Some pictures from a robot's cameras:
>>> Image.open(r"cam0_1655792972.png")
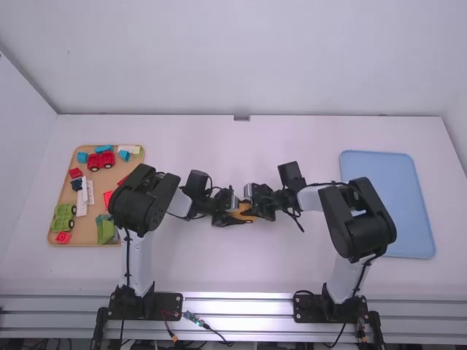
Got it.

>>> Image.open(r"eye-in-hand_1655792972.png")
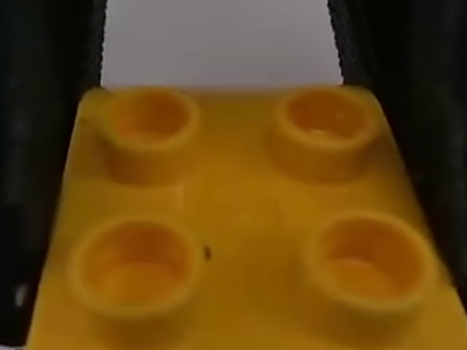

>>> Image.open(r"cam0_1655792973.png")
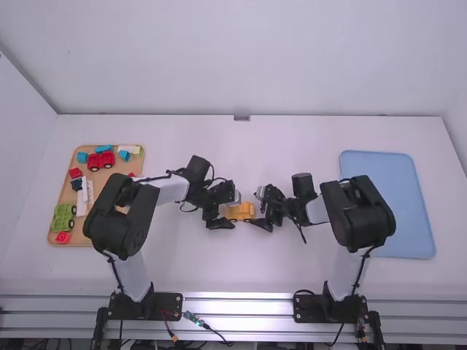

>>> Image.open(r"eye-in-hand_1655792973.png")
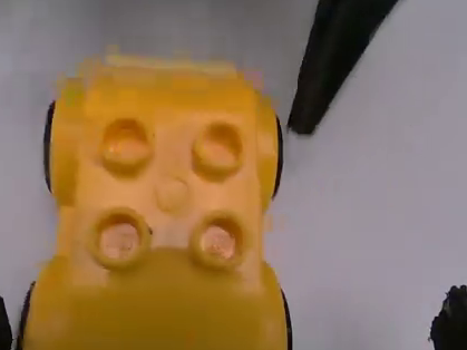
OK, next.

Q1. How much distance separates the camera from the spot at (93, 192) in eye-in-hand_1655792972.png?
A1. Roughly 5.6 cm from the viewpoint.

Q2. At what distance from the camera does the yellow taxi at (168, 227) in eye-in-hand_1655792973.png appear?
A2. 8.2 cm or so.

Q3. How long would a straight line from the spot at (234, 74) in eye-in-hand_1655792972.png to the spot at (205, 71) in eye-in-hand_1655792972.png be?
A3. Around 0.8 cm.

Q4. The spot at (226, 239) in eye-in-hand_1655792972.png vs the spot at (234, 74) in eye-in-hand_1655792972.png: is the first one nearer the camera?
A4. yes

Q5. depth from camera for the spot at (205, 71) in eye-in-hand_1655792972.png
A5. Estimated at 15.6 cm.

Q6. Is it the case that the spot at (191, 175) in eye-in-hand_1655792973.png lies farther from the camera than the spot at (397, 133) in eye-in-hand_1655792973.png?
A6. no

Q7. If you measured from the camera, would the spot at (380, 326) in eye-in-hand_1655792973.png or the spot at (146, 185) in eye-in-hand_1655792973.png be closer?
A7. The spot at (146, 185) in eye-in-hand_1655792973.png is closest.

